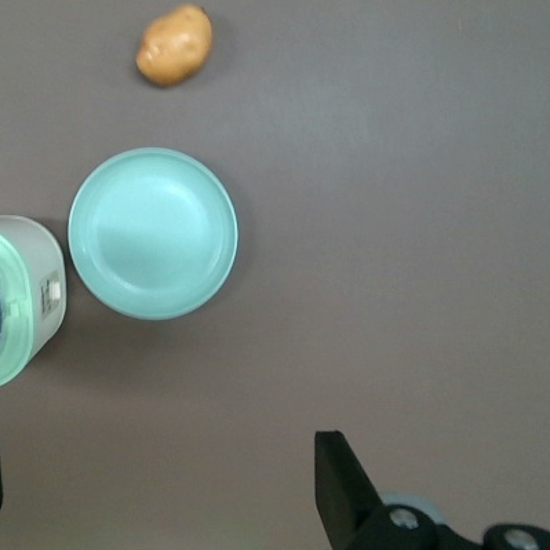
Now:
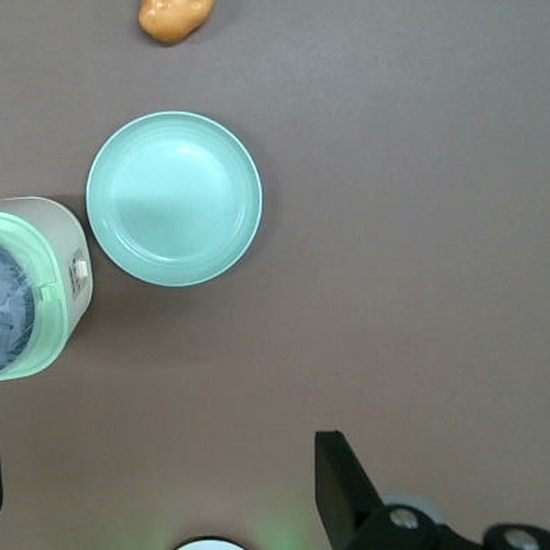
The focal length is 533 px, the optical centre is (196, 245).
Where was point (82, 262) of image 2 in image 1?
[55, 284]
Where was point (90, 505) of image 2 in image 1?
[38, 532]
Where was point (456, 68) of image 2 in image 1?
[432, 136]
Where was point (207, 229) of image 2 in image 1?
[182, 265]
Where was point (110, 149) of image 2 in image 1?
[97, 179]
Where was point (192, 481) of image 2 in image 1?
[144, 518]
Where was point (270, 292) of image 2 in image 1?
[238, 333]
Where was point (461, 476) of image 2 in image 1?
hidden
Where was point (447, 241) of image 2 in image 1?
[414, 300]
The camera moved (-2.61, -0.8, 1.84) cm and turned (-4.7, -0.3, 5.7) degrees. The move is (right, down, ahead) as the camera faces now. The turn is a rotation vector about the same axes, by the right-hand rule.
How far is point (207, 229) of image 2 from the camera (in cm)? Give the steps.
Same point in image 1: (182, 265)
Lens distortion: small
Without the rotation = (182, 265) rotated by (4.7, 0.3, -5.7) degrees = (185, 222)
Shift in x = 185 - 207 = -22 px
Pixels from centre = 185 - 196 = -11 px
Depth = (focal length * move right - pixels from centre * move ahead) / shift = (533 * (-2.61) - (-11) * 1.84) / (-22) = (-1391.13 - (-20.24)) / (-22) = -1370.89 / (-22) = 62.3 cm
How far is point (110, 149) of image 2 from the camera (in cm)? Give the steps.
Same point in image 1: (97, 179)
Lens distortion: small
Without the rotation = (97, 179) rotated by (4.7, 0.3, -5.7) degrees = (90, 144)
Shift in x = 90 - 110 = -20 px
Pixels from centre = 90 - 196 = -106 px
Depth = (focal length * move right - pixels from centre * move ahead) / shift = (533 * (-2.61) - (-106) * 1.84) / (-20) = (-1391.13 - (-195.04)) / (-20) = -1196.09 / (-20) = 59.8 cm
